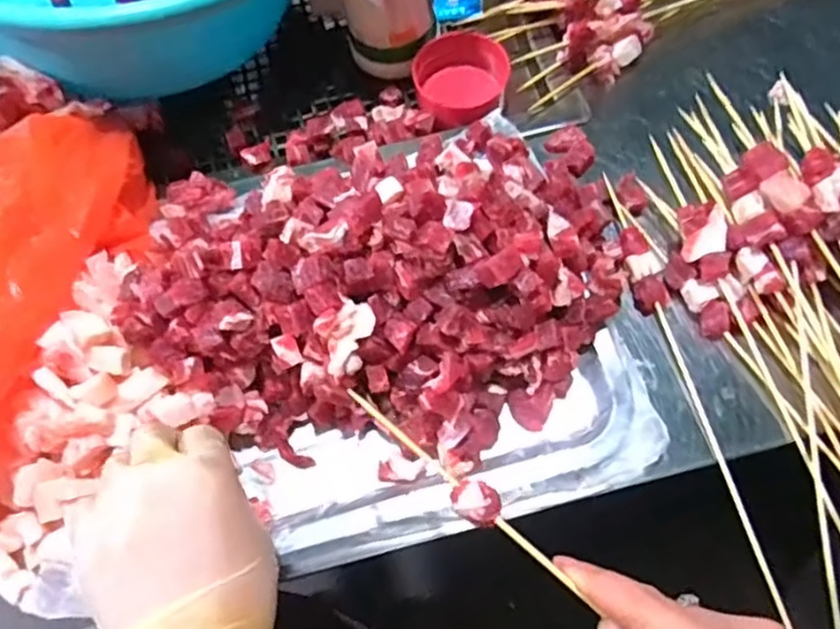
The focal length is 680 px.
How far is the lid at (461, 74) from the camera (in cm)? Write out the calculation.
Endpoints: (411, 74), (510, 74)
True size: about 6.9 cm
Size in the image = 510 - 411 = 99 px
Distance from the camera = focal length * true size / size in the image = 680 * 6.9 / 99 = 47.4 cm
